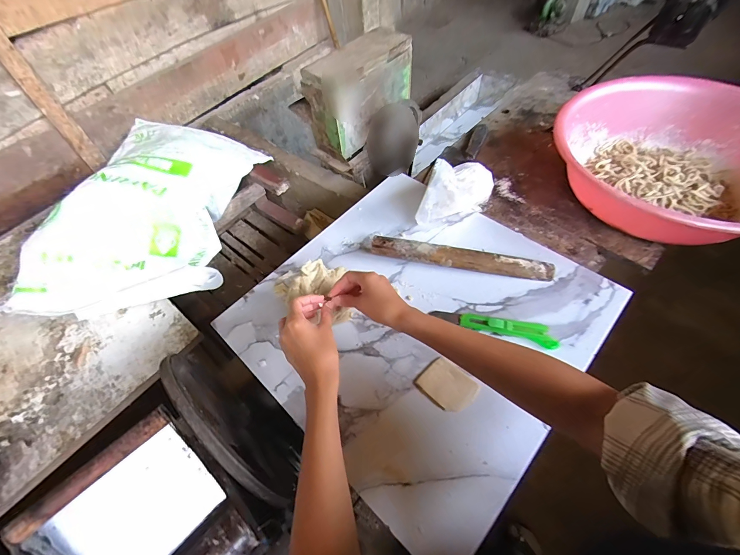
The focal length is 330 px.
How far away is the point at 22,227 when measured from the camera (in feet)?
3.436

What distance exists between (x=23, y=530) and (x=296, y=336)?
325 mm

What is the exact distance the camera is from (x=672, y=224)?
48.7 centimetres

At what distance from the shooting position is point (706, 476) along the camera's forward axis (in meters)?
0.210

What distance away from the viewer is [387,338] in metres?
0.523

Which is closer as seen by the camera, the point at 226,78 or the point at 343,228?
the point at 343,228

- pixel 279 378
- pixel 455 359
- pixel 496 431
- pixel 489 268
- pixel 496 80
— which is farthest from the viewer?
pixel 496 80

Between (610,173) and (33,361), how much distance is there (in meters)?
1.350

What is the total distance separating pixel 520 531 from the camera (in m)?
0.994

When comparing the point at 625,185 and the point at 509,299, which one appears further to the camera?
the point at 625,185

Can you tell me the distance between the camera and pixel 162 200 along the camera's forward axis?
2.717ft

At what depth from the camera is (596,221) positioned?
24.22 inches

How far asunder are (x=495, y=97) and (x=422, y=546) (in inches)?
94.79

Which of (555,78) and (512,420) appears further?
(555,78)

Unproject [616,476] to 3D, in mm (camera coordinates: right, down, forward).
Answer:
(190, 153, 252)

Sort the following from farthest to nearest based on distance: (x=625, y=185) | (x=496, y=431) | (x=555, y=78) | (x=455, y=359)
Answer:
(x=555, y=78), (x=625, y=185), (x=496, y=431), (x=455, y=359)

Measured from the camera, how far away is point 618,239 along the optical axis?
59.2 cm

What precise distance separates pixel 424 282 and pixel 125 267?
74.5cm

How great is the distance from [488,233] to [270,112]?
137.8 cm

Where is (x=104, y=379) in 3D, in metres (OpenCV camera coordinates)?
(-0.599, 0.231, 0.739)

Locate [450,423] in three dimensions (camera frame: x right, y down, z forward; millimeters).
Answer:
(109, 199, 445)

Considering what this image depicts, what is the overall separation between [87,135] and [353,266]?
3.773 feet

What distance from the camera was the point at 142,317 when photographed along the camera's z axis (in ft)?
2.693
